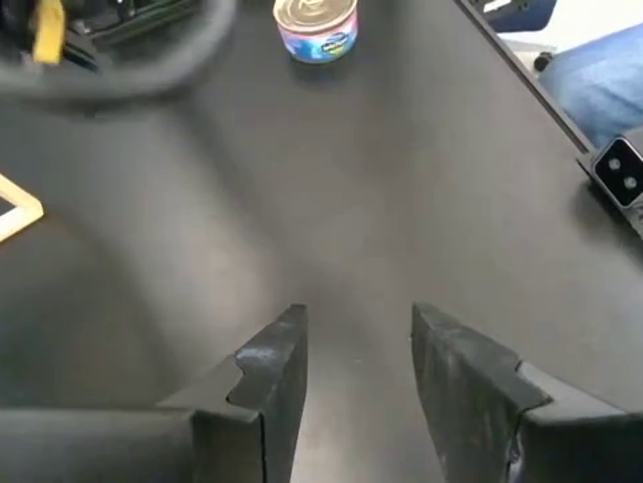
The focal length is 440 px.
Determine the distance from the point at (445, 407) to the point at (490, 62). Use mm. They're about 413 mm apart.
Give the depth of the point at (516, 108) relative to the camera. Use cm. The camera is 38.7 cm from the point at (516, 108).
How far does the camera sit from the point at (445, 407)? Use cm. Around 8.4 cm.
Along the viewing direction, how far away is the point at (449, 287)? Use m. 0.328 m or so.
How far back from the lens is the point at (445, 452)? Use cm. Estimated at 8.5 cm.
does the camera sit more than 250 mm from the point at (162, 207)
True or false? true
